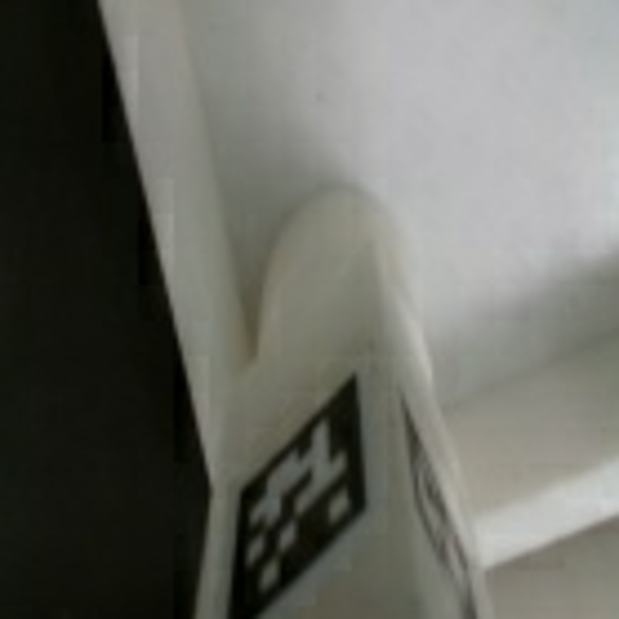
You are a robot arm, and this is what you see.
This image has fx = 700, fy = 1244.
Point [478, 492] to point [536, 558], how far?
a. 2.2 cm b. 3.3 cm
b
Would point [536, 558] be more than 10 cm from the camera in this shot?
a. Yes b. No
a
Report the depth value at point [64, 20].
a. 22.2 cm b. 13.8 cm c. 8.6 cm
b
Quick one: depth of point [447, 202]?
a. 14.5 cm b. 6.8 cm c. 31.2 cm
a
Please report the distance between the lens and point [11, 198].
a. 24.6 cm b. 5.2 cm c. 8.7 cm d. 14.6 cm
d
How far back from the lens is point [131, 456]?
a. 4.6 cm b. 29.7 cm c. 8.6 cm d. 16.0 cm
d
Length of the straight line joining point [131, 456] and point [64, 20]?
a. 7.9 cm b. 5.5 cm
b
